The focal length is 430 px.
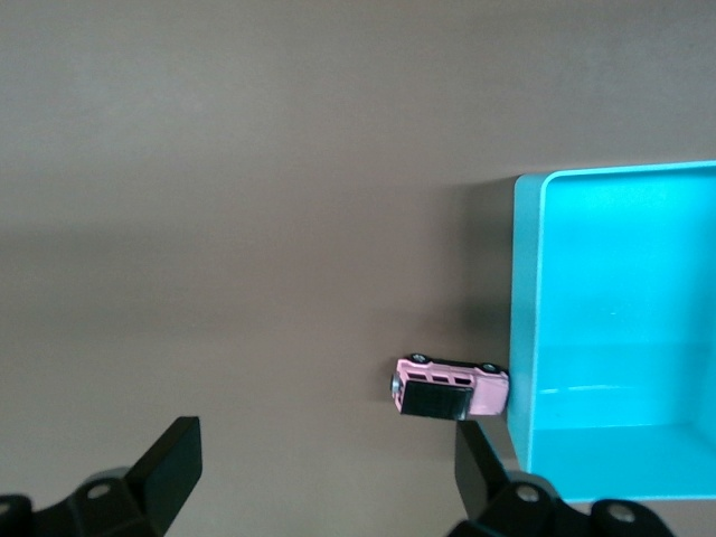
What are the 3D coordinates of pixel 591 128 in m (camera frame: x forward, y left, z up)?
(0.360, -0.193, 0.119)

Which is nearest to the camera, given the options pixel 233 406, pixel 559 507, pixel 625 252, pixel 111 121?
pixel 559 507

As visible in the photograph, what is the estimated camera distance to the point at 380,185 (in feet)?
1.233

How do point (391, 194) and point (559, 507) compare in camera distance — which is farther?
point (391, 194)

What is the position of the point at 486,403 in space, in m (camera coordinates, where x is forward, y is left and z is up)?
(0.416, -0.121, -0.128)

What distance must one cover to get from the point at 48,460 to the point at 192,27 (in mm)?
471

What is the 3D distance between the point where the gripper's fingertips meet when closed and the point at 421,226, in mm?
252

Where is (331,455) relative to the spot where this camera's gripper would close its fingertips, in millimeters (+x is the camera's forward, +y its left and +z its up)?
(295, 20, -138)

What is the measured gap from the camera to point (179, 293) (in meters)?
0.413

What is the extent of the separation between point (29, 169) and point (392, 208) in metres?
0.324

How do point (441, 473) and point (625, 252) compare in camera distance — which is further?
point (441, 473)

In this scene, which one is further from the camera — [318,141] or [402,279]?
[402,279]

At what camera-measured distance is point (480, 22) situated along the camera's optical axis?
0.340 m

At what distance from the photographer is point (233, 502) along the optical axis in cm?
47.9

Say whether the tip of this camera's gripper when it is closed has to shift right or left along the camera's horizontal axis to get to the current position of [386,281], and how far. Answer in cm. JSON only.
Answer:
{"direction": "right", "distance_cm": 3.5}

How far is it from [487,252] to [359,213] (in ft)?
0.399

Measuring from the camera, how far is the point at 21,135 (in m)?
0.373

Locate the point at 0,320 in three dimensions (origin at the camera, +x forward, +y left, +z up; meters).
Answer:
(0.428, 0.360, -0.050)

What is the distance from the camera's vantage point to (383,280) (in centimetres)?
40.3

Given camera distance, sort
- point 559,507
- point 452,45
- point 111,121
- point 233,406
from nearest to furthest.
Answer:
1. point 559,507
2. point 452,45
3. point 111,121
4. point 233,406

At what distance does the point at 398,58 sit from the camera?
348 millimetres

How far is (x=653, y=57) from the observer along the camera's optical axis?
1.127ft

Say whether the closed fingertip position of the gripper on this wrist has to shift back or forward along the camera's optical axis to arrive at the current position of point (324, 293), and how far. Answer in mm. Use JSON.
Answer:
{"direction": "forward", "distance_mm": 244}

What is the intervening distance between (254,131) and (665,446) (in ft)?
1.625

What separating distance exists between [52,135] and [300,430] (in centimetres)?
35.9

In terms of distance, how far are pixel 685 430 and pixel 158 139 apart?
0.584 meters

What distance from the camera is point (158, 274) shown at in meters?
0.409
